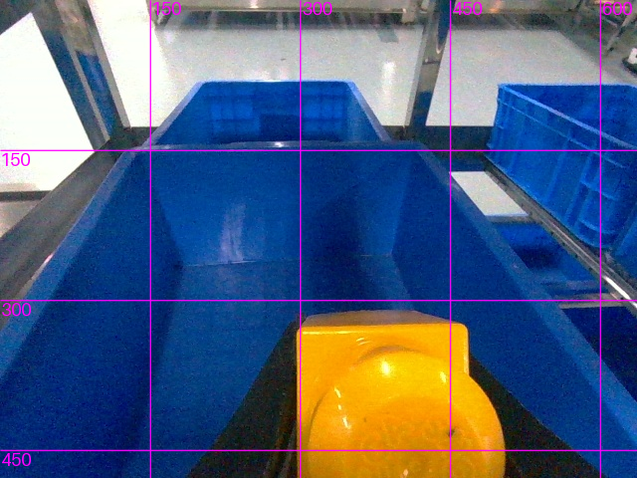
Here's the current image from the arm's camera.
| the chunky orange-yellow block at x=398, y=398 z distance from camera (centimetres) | 6.2 |
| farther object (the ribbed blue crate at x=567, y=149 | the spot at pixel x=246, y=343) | ribbed blue crate at x=567, y=149 |
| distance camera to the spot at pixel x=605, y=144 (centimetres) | 58.7 |
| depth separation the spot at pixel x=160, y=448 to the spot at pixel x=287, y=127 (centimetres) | 53.0 |
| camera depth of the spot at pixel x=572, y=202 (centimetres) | 66.4 |
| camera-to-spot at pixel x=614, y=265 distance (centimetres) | 61.7 |
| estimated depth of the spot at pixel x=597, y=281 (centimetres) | 63.9 |
